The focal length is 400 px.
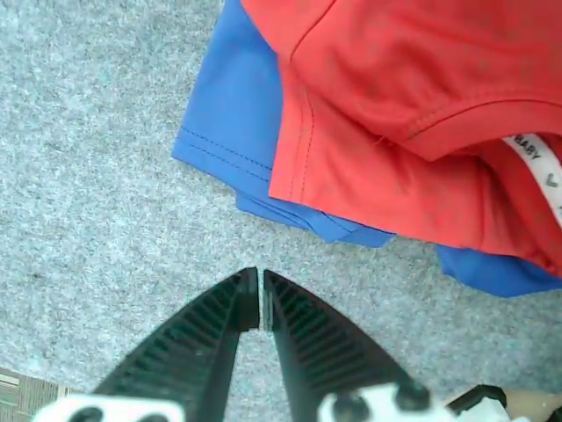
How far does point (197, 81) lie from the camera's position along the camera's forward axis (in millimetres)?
194

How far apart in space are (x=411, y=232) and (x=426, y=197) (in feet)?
0.055

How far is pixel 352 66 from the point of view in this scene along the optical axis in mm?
149

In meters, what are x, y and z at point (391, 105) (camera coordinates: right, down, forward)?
(0.043, -0.041, 0.152)

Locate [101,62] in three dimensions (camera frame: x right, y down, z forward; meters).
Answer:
(-0.087, -0.073, 0.196)

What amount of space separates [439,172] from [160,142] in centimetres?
13.7

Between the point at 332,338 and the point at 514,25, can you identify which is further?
the point at 514,25

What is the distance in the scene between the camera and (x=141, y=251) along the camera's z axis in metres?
0.228

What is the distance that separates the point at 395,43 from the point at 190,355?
0.123m

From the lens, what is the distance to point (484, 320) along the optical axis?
8.96 inches

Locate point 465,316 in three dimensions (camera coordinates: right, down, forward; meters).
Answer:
(0.107, 0.060, 0.228)

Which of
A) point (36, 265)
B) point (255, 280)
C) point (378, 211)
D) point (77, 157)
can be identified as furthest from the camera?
point (36, 265)

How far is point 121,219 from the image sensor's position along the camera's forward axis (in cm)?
22.2

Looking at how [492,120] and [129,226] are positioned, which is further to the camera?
[129,226]

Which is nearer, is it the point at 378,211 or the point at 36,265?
the point at 378,211

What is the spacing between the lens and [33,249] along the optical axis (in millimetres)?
231

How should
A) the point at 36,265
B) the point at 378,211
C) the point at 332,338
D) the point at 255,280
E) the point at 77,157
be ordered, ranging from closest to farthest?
the point at 332,338, the point at 255,280, the point at 378,211, the point at 77,157, the point at 36,265

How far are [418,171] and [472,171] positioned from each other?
2.2 cm

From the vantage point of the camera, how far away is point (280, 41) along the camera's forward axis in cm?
15.6

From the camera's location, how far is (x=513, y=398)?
0.247 metres

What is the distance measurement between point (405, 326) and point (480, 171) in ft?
0.352

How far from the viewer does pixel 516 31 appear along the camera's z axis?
13.5 centimetres
